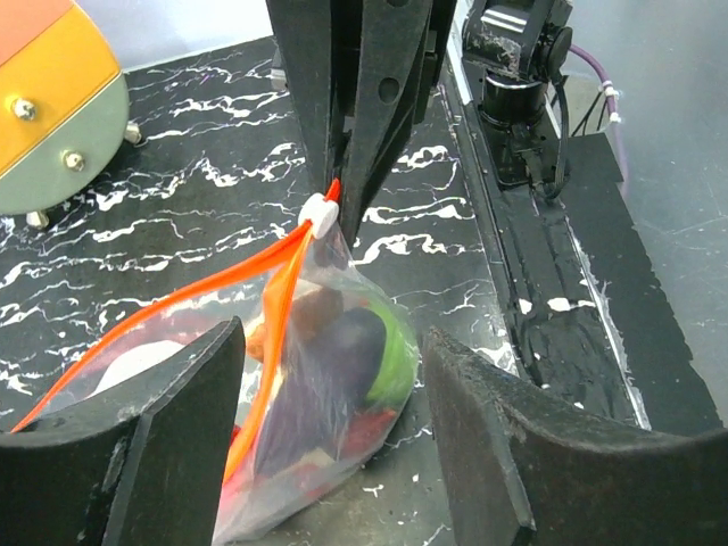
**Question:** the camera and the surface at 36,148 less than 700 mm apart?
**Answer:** Yes.

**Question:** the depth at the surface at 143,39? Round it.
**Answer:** ~69 cm.

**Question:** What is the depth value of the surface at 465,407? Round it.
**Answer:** ~10 cm.

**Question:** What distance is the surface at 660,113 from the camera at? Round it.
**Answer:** ~51 cm.

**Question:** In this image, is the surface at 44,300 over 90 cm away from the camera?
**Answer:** No.

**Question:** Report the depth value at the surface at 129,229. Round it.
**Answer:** ~55 cm.

